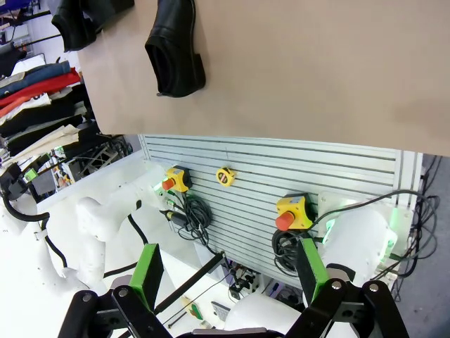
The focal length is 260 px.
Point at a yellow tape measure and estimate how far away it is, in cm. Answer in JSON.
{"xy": [226, 175], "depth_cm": 79.1}
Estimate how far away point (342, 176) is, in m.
0.549
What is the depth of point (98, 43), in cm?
72.5
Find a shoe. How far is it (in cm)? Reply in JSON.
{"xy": [178, 70], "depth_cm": 43.7}
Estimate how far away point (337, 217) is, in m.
0.573
